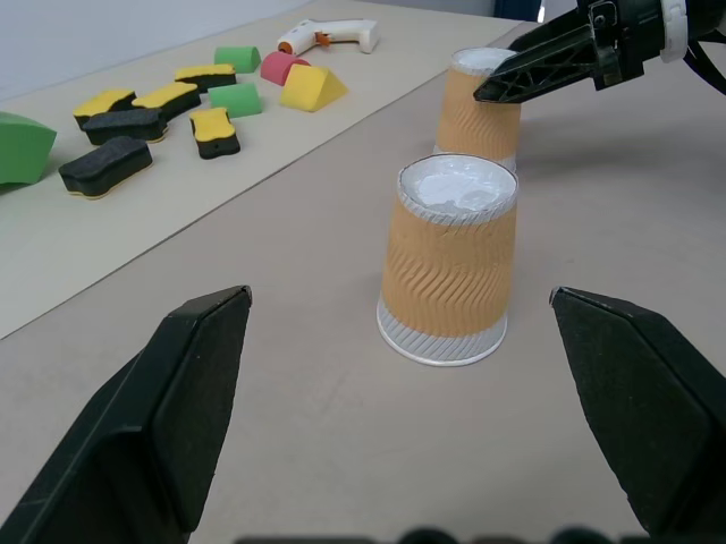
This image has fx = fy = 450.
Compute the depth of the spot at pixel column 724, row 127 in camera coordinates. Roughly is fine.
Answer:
0.39 meters
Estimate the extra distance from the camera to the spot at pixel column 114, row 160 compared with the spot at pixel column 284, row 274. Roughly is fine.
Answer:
0.08 meters
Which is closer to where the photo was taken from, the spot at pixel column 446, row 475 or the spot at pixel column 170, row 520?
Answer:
the spot at pixel column 170, row 520
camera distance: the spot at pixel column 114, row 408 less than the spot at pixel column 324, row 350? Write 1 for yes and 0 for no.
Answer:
1
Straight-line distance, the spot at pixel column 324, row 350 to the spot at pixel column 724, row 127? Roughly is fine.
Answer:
0.41 meters
